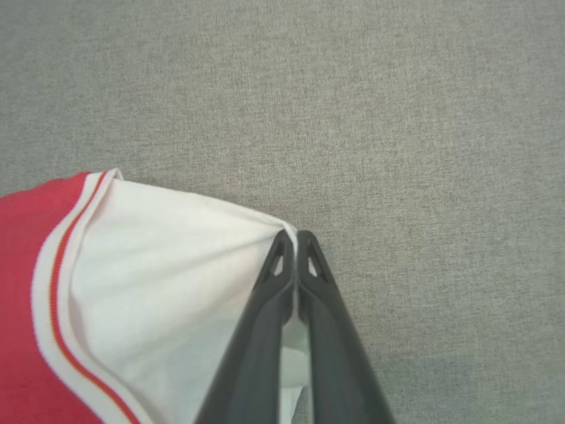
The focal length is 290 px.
Seen from the camera, the spot at 276,69 lies at a depth of 17 centimeters.
Seen from the camera, the spot at 411,311 lies at a depth of 15 centimeters.
Seen from the camera, the spot at 218,79 lies at a depth of 17 centimeters.
Seen from the camera, the spot at 172,103 lies at a depth of 16 centimeters.
Seen from the camera, the spot at 474,162 lies at a depth of 16 centimeters.
Seen from the camera, the spot at 492,131 lies at a depth of 16 centimeters.
